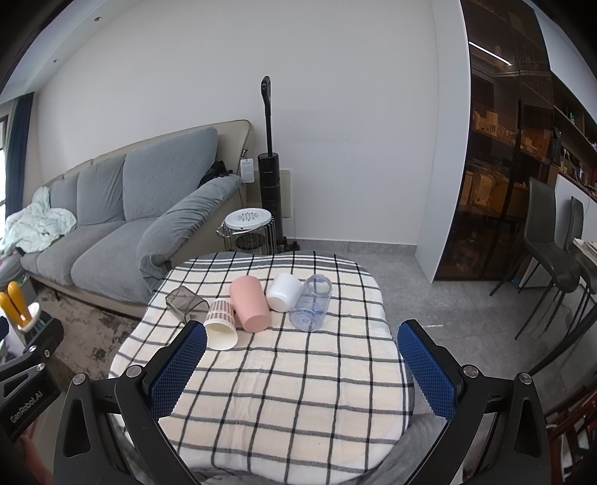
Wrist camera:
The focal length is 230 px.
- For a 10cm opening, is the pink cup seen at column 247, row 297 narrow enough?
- Yes
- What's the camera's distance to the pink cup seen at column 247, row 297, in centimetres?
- Around 44cm.
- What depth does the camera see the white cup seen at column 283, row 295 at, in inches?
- Maybe 18in.
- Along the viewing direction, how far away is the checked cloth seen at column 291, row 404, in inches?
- Maybe 12in.
